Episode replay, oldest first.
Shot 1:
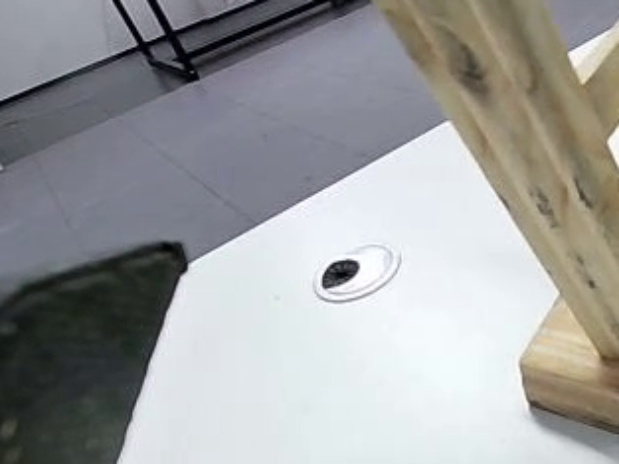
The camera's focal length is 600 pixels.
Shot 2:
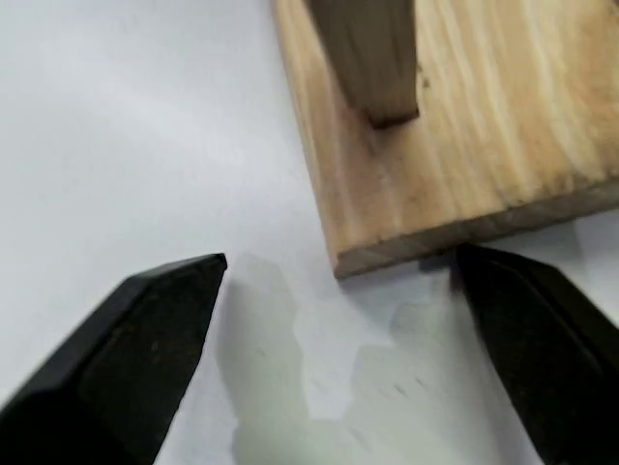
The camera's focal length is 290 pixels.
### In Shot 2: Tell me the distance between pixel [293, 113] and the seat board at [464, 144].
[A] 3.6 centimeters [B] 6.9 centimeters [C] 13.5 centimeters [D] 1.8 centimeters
B

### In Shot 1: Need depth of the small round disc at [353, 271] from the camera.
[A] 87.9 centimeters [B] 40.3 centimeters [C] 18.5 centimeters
B

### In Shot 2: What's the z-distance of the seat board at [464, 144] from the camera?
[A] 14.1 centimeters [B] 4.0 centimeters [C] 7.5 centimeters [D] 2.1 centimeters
C

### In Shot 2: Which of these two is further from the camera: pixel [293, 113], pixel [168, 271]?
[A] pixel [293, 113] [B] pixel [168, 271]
A

